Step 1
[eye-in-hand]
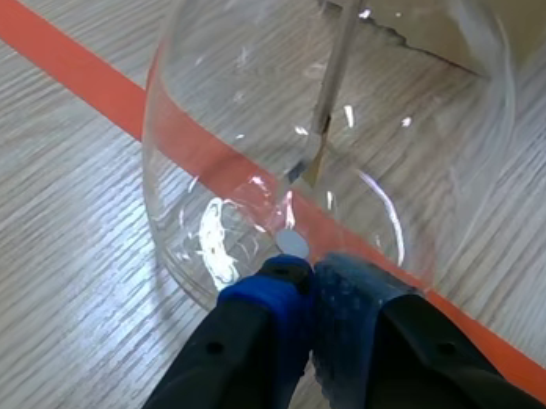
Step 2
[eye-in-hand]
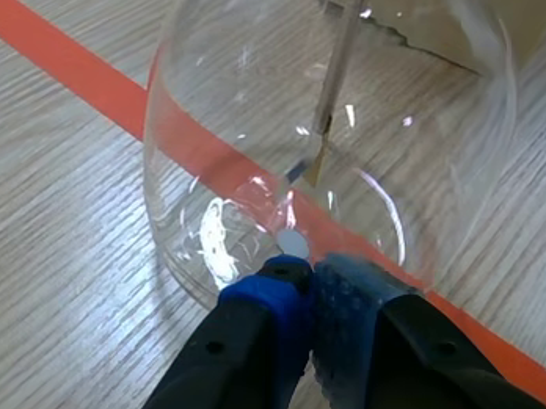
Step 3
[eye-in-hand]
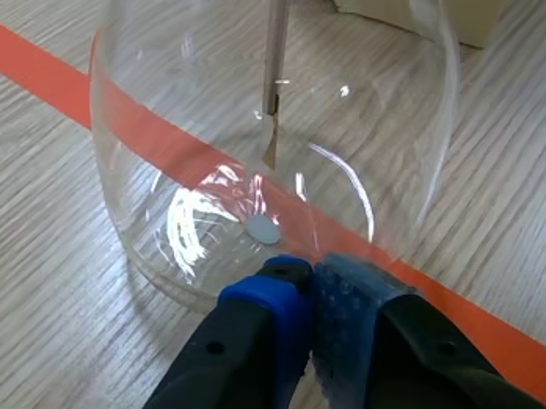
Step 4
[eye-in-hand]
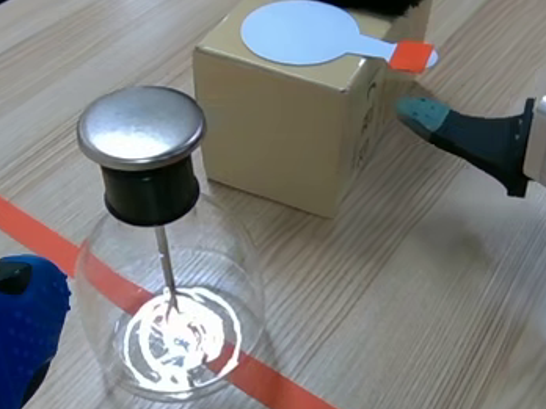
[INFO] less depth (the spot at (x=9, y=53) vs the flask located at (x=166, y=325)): the flask located at (x=166, y=325)
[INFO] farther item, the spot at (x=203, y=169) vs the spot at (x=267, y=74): the spot at (x=203, y=169)
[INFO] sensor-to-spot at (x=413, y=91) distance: 503 mm
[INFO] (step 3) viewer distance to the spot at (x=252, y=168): 212 mm
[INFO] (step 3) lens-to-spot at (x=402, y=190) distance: 216 mm
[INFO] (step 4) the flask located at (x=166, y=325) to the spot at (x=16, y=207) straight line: 196 mm
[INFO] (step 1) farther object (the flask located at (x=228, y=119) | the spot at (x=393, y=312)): the flask located at (x=228, y=119)
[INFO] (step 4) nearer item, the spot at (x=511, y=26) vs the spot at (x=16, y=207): the spot at (x=16, y=207)
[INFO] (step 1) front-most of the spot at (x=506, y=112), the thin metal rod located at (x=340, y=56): the thin metal rod located at (x=340, y=56)
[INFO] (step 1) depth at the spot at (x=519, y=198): 228 mm
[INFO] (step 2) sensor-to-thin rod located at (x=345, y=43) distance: 145 mm
